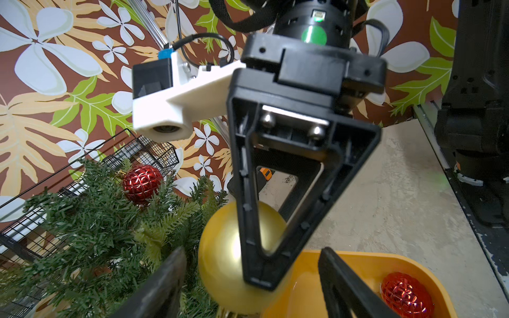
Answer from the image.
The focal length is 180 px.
- To get the faceted red ornament at (405, 295) over to the yellow tray at (301, 301), would it have to go right or left in the image?
[1] right [2] left
- [2]
- Select farther or closer: relative to the camera, which way must the faceted red ornament at (405, 295) move to reach the yellow tray at (301, 301)?
[1] farther [2] closer
- [1]
